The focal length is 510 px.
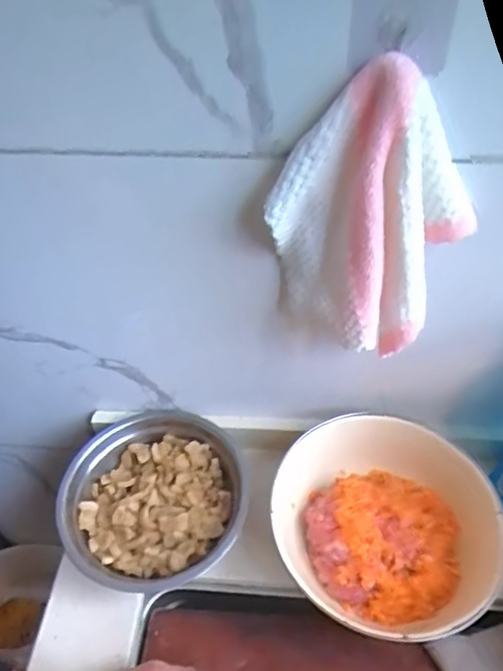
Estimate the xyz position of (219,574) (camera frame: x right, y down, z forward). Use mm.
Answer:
(-31, 234, 501)

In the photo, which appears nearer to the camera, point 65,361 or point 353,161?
point 353,161

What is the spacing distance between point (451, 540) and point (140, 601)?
301mm

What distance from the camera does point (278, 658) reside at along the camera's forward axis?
1.517 feet

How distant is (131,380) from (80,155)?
255mm

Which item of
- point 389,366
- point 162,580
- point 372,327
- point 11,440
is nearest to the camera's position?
point 372,327

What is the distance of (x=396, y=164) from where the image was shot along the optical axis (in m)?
0.309

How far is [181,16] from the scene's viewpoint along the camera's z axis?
28.5 centimetres

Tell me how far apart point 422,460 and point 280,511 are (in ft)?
0.514

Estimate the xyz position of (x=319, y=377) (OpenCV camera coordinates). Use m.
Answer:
(0.071, 0.044, 0.538)

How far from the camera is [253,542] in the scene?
20.34 inches

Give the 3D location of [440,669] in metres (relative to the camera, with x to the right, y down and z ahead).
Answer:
(0.166, 0.294, 0.448)

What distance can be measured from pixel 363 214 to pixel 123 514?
0.366 m

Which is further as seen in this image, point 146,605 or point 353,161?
point 146,605

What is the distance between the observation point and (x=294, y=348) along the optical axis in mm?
506

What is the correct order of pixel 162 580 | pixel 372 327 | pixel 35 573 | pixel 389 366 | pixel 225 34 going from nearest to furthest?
pixel 225 34, pixel 372 327, pixel 162 580, pixel 389 366, pixel 35 573

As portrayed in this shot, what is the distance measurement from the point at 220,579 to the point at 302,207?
0.364 metres

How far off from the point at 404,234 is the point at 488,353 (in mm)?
198

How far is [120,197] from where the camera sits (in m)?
0.415

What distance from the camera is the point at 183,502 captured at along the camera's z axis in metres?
0.510

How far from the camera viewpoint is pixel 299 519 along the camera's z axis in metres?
0.507

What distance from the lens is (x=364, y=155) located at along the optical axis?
313 millimetres

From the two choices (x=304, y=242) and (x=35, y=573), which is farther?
(x=35, y=573)
